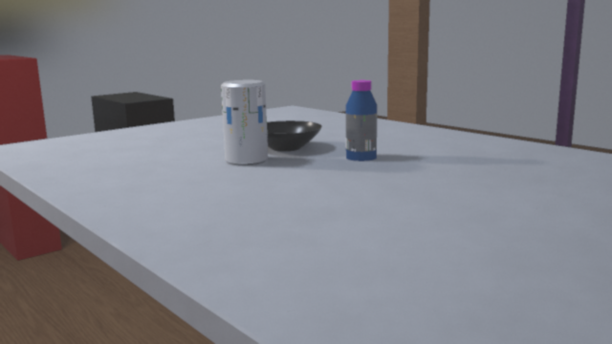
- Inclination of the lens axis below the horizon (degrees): 14°
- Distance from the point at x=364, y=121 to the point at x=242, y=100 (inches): 7.3 inches
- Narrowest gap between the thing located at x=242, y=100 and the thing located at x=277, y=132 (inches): 0.4 inches
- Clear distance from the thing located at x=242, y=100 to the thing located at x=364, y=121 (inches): 4.8 inches
